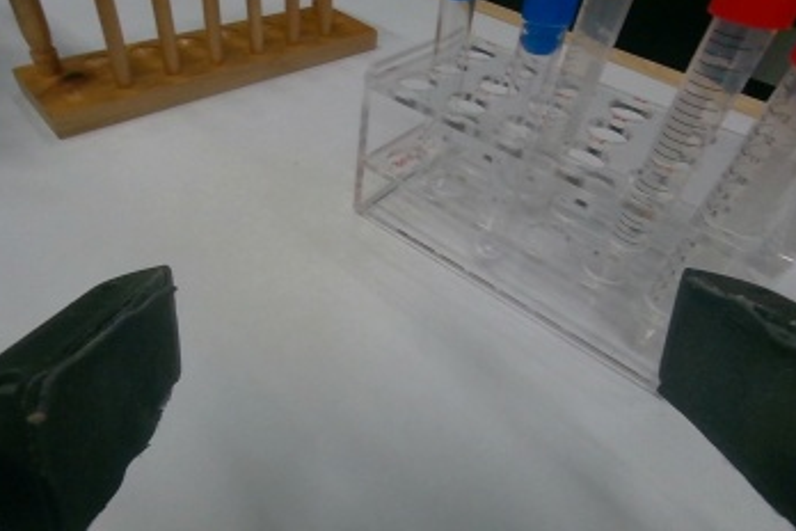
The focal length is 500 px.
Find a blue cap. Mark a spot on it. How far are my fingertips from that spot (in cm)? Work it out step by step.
Where the fingertips would meet: at (406, 284), depth ≈ 11.2 cm
Blue cap: at (540, 40), depth ≈ 15.8 cm
Forward = object depth − fingertip depth = 15.8 − 11.2 = 4.6 cm
Right of the fingertips ≈ 4.7 cm
Down from the fingertips ≈ -7.5 cm
Distance = √(forward² + right² + down²) = √(4.6² + 4.7² + (-7.5)²) = 10.0 cm
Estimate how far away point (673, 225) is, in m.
0.150
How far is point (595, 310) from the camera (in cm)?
19.3
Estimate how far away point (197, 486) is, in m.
0.148
